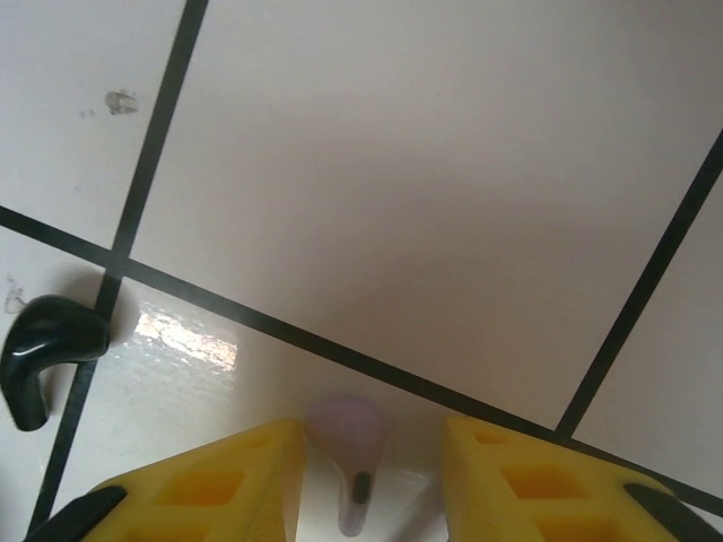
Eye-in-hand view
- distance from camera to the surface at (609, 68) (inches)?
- I'd say 3.1 in.
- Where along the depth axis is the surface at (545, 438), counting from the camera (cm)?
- I'd estimate 9.5 cm.
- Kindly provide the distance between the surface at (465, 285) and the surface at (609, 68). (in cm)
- My estimate is 4.7 cm.
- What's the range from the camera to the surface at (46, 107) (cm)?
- 8.5 cm.
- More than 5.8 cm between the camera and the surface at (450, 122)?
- Yep
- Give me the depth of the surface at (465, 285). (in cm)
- Looks like 8.9 cm.
